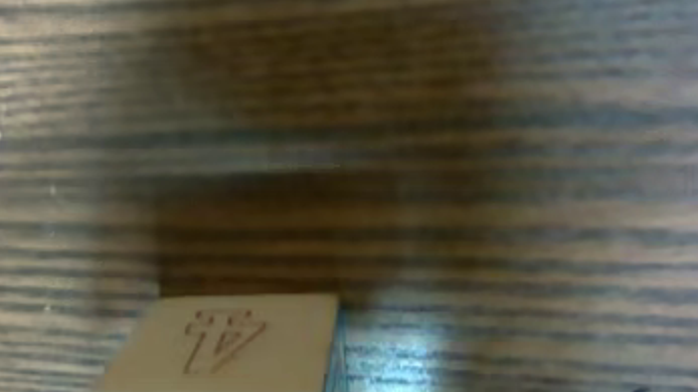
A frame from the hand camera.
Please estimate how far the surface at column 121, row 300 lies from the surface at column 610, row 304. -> roughly 7.6 centimeters
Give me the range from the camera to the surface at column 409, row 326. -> roughly 10.4 centimeters
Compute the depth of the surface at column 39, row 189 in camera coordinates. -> roughly 10.1 centimeters
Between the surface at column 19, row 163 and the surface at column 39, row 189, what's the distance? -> roughly 0.5 centimeters
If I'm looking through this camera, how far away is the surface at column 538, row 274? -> roughly 10.0 centimeters
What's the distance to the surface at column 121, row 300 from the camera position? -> roughly 10.6 centimeters
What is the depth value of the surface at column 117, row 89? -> roughly 9.5 centimeters
